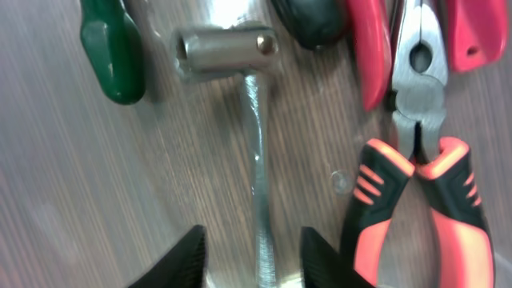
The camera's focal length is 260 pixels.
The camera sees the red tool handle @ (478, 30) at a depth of 86 millimetres.
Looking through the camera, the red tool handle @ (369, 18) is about 91 millimetres away.
